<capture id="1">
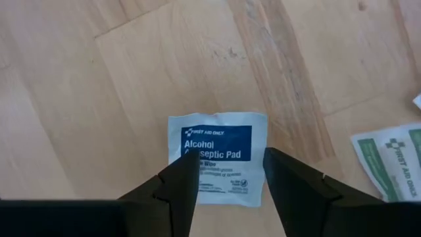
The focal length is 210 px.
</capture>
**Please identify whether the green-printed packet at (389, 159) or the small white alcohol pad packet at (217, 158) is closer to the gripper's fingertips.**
The small white alcohol pad packet.

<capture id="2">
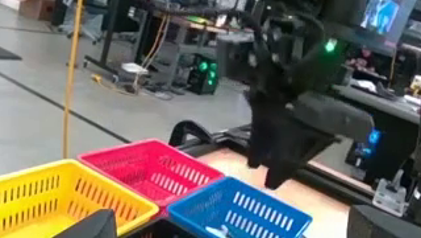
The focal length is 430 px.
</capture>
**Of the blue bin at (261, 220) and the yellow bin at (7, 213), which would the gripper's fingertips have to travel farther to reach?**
The blue bin.

